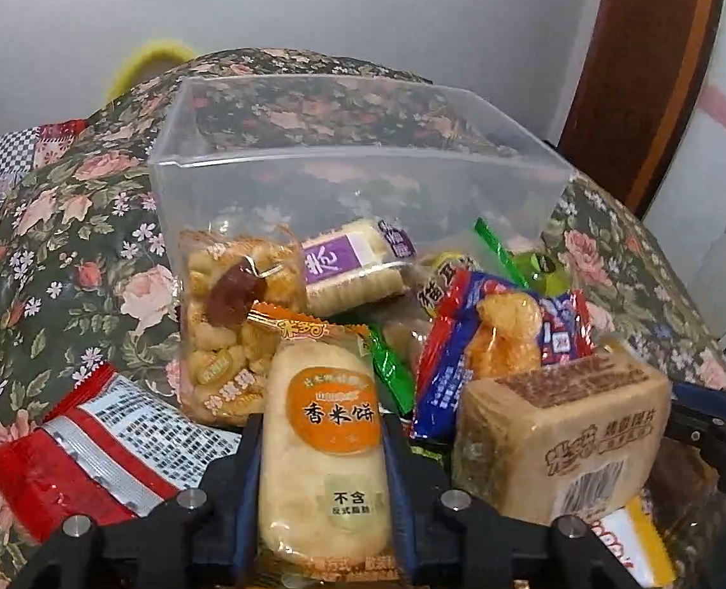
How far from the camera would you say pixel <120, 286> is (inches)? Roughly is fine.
8
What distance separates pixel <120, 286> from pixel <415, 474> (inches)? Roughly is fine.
8
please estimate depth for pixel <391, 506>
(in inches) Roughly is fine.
3
